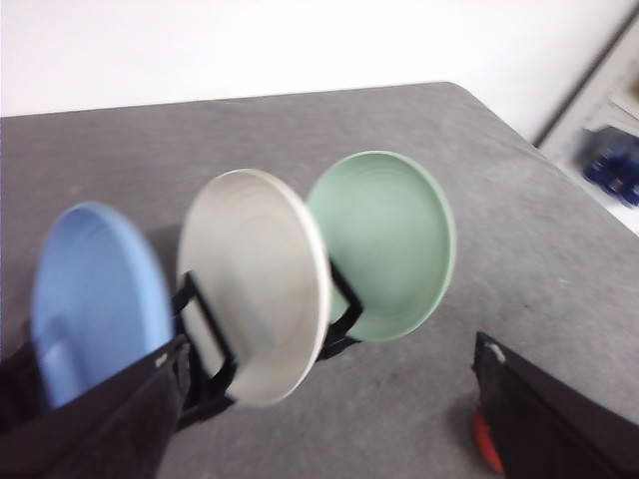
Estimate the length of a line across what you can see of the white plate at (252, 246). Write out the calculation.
Real size ≈ 19.9 cm
Edge pixels: (215, 179), (302, 378)
Size in pixels = √((302 - 215)² + (378 - 179)²) = 217 px
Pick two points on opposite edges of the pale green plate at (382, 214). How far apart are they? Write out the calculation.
Real size ≈ 19.1 cm
Edge pixels: (362, 153), (416, 326)
Size in pixels = √((416 - 362)² + (326 - 153)²) = 181 px
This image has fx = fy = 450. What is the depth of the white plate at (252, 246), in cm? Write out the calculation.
Distance = focal length · real size / size in pixels = 450 · 19.9 / 217 = 41.3 cm
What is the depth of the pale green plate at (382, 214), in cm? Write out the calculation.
Distance = focal length · real size / size in pixels = 450 · 19.1 / 181 = 47.5 cm
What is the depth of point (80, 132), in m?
0.61
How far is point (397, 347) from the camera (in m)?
0.54
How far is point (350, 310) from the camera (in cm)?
47.7
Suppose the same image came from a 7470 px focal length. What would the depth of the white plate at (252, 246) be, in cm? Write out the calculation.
Distance = focal length · real size / size in pixels = 7470 · 19.9 / 217 = 685.0 cm
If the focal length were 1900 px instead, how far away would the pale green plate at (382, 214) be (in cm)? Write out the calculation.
Distance = focal length · real size / size in pixels = 1900 · 19.1 / 181 = 200.5 cm
